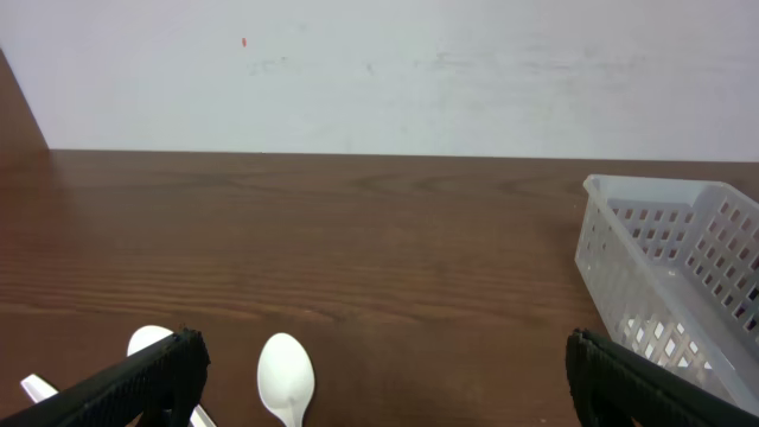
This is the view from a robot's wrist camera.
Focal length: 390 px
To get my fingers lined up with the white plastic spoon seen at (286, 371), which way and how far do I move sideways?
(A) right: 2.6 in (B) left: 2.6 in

(B) left: 2.6 in

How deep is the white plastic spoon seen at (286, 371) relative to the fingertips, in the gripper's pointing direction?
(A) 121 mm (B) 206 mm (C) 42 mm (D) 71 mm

(A) 121 mm

